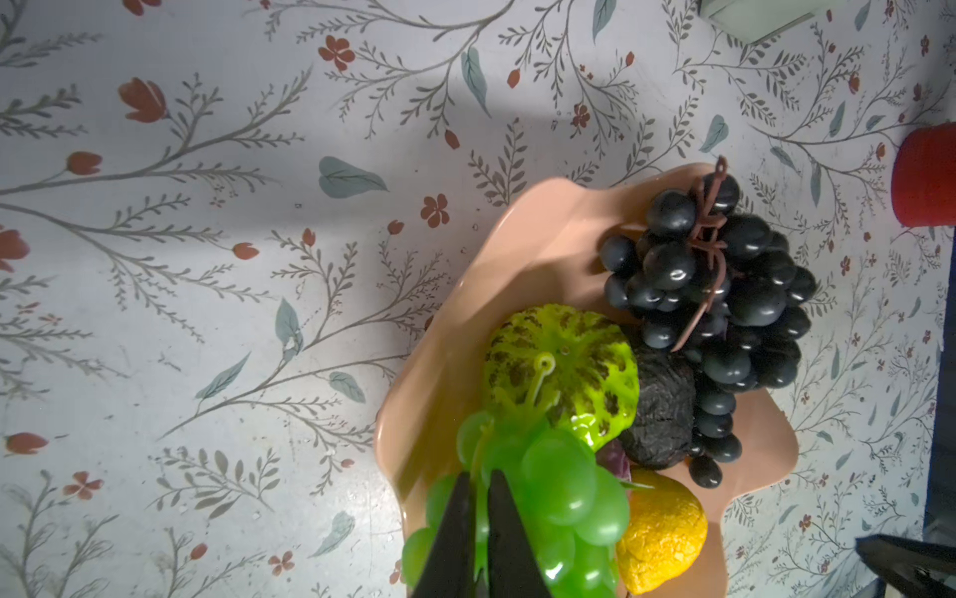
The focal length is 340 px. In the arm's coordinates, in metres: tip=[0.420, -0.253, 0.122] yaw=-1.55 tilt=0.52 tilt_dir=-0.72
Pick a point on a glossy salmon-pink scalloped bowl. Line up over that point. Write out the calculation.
Glossy salmon-pink scalloped bowl: at (536, 264)
Spot straight below the gripper: (477, 488)
Gap right in the picture ≈ 0.047 m
Gap up in the picture ≈ 0.059 m
Picture right, in the arm's axes = (cos(yaw), sin(yaw)) = (cos(-1.55), sin(-1.55)) = (0.021, -1.000)
Picture up, in the arm's axes = (-sin(yaw), cos(yaw)) = (1.000, 0.021)
Move = gap right × picture right + gap up × picture up = 0.047 × (0.021, -1.000) + 0.059 × (1.000, 0.021) = (0.060, -0.046) m
Target = tip + move = (0.420, -0.253) + (0.060, -0.046) = (0.480, -0.299) m
Distance to move = √(0.060² + (-0.046)²) = 0.076 m
Already lined up (within 0.02 m)? 0.076 ≥ 0.02, so no
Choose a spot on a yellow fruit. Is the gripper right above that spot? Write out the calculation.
Yellow fruit: at (662, 542)
Spot straight below the gripper: (477, 488)
Gap right in the picture ≈ 0.114 m
Gap up in the picture ≈ -0.076 m
Picture right, in the arm's axes = (cos(yaw), sin(yaw)) = (cos(-1.55), sin(-1.55)) = (0.021, -1.000)
Picture up, in the arm's axes = (-sin(yaw), cos(yaw)) = (1.000, 0.021)
Move = gap right × picture right + gap up × picture up = 0.114 × (0.021, -1.000) + (-0.076) × (1.000, 0.021) = (-0.074, -0.116) m
Target = tip + move = (0.420, -0.253) + (-0.074, -0.116) = (0.346, -0.369) m
Distance to move = √((-0.074)² + (-0.116)²) = 0.138 m
Lined up (within 0.02 m)? 0.138 ≥ 0.02, so no
